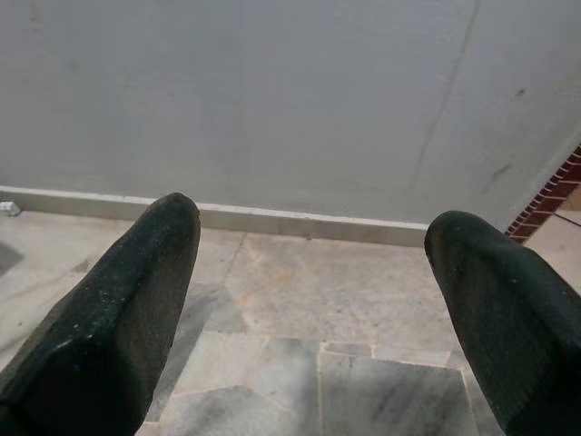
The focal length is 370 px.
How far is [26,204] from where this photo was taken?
3.364 ft

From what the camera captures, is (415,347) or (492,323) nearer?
(492,323)

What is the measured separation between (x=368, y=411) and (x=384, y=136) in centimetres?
57.5

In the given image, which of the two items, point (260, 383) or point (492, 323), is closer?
point (492, 323)

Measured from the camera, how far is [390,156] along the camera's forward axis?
2.673 ft

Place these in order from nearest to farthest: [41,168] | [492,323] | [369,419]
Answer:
[492,323]
[369,419]
[41,168]

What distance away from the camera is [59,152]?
88.2 centimetres

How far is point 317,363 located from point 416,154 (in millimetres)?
511

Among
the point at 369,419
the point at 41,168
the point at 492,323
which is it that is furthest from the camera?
the point at 41,168

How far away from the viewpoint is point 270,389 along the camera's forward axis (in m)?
0.781

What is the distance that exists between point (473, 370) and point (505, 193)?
917 mm

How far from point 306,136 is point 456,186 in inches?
14.73

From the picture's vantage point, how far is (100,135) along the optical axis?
0.841m

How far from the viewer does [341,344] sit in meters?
0.842

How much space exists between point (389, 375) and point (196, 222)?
82.3 cm

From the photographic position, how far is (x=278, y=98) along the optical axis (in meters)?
0.745

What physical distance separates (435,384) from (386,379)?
0.106m

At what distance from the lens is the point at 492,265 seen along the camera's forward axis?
0.237ft

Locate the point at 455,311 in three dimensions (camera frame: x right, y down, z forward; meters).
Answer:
(0.039, 0.023, 0.087)

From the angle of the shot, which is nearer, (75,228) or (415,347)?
(415,347)

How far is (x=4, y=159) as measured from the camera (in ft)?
2.995

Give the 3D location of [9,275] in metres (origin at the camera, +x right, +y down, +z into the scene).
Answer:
(-0.712, 0.153, 0.927)

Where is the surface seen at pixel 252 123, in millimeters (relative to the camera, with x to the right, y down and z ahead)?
(-82, -195, 789)
